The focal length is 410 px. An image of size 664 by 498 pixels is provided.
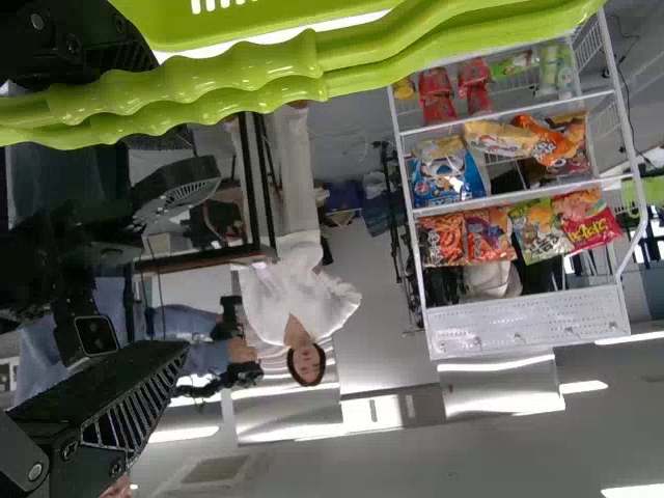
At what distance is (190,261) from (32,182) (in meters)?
0.77

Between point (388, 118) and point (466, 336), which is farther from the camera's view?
point (388, 118)

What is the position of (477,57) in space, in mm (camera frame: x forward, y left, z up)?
(1447, -524, 671)

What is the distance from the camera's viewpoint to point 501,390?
11.414 feet

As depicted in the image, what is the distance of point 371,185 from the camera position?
4010 mm

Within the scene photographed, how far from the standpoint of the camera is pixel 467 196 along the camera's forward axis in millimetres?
1481

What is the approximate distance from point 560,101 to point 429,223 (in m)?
0.57

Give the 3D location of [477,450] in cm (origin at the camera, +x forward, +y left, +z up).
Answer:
(354.8, -128.7, -180.9)

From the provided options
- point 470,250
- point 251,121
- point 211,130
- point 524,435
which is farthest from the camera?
point 524,435

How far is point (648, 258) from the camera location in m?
7.81

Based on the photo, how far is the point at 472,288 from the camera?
10.427 feet

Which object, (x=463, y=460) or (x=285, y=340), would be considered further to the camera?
(x=463, y=460)

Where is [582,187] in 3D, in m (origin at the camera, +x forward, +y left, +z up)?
(1.329, -0.827, 0.190)

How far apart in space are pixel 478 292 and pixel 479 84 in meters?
2.03

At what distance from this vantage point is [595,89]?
101.98 inches

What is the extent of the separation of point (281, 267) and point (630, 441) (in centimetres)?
341.5

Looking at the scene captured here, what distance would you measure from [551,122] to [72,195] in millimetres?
1514

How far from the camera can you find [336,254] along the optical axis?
14.376ft

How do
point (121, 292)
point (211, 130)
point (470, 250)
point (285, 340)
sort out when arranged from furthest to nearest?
point (211, 130)
point (285, 340)
point (470, 250)
point (121, 292)

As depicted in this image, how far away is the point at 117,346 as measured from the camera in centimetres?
43.3

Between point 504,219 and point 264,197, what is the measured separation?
117.6 centimetres

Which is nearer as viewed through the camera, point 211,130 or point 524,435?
point 211,130

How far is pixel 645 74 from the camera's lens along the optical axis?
2.38m
